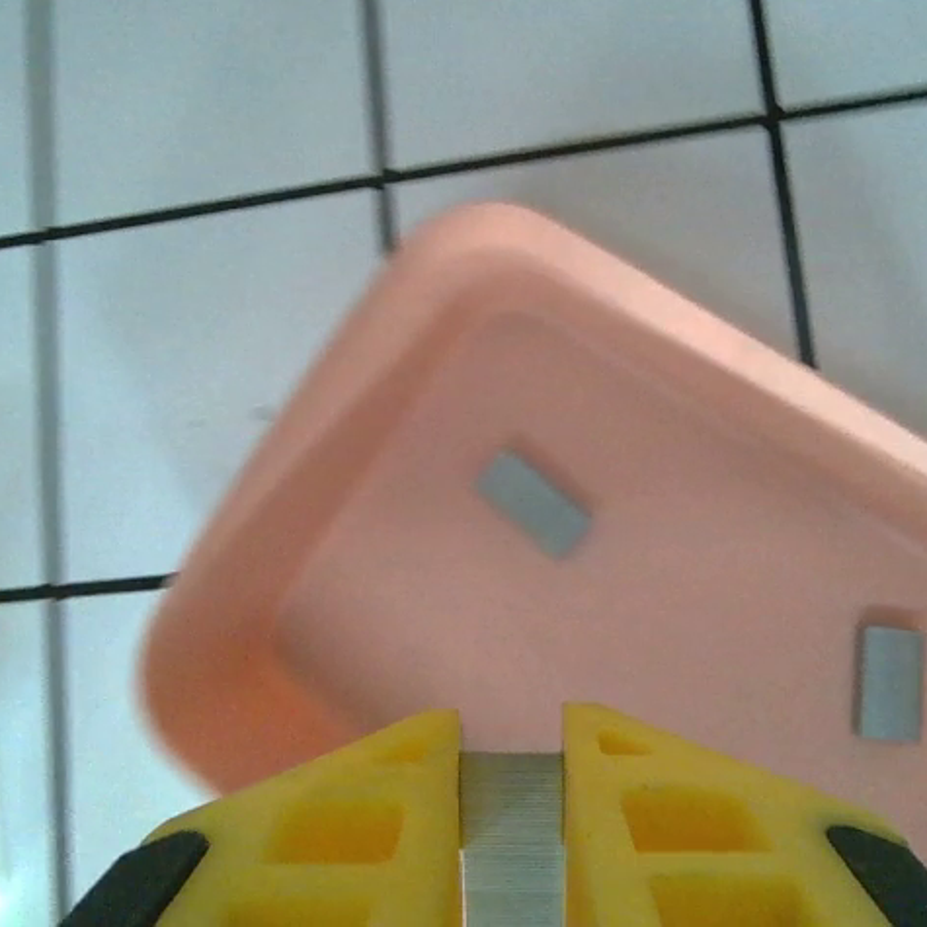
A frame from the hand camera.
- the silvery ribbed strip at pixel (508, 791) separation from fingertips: 6 mm
